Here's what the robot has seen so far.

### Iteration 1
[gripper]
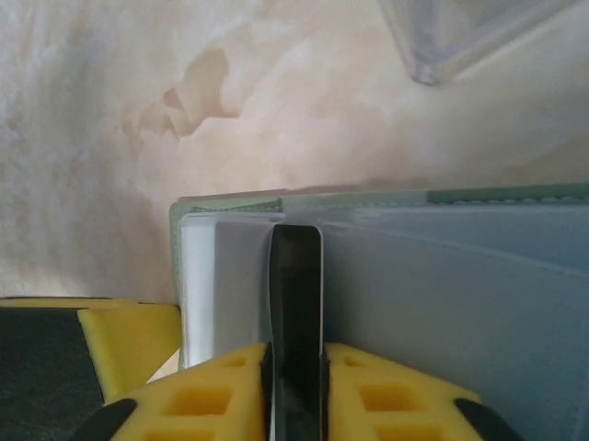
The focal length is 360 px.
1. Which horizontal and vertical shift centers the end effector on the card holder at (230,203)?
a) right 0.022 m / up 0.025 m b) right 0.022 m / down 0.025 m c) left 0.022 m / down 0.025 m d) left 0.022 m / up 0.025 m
d

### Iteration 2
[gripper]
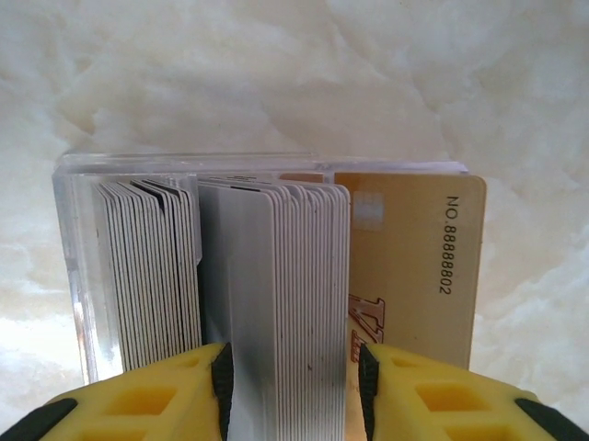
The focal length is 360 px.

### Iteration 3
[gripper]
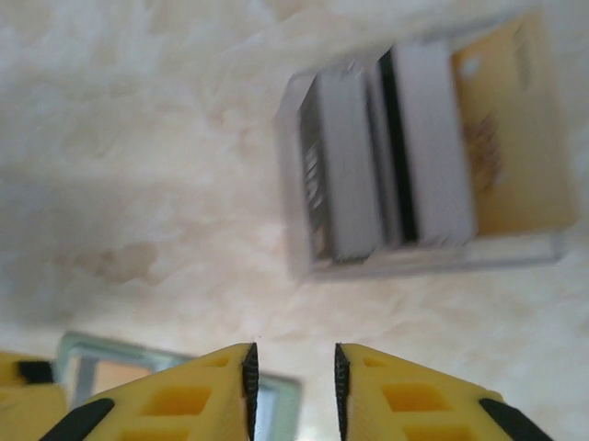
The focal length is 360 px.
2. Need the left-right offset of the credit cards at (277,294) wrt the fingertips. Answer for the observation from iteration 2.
left 0.004 m
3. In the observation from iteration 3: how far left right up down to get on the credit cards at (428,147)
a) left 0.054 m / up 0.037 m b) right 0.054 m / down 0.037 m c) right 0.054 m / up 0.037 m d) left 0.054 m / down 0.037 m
c
